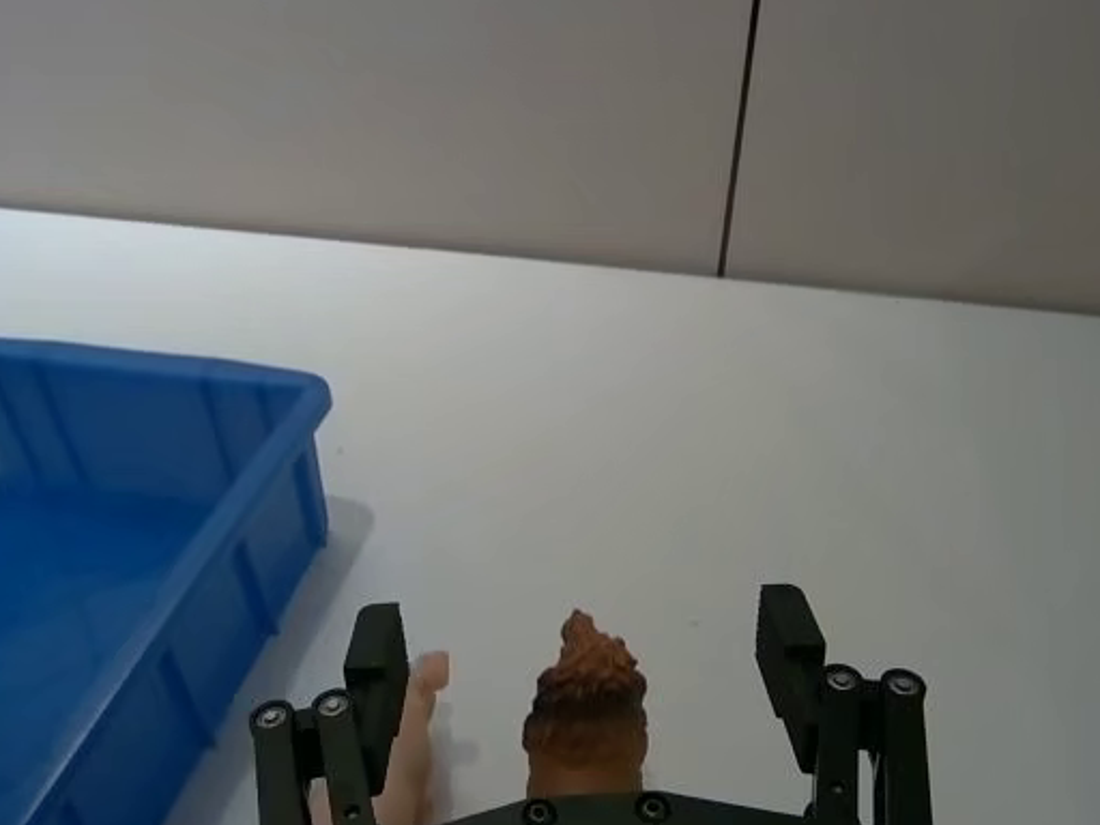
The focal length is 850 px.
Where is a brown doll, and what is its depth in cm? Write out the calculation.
Location: (587, 722)
Edge pixels: (534, 704), (644, 700)
Span in pixels = sqrt((644 - 534)^2 + (704 - 700)^2) = 110 px
Physical span ≈ 2.8 cm
Depth = focal length * physical span / span in pixels = 850 * 2.8 / 110 = 21.6 cm
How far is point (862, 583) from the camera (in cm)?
34.7
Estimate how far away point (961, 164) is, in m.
0.488
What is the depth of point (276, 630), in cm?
31.2
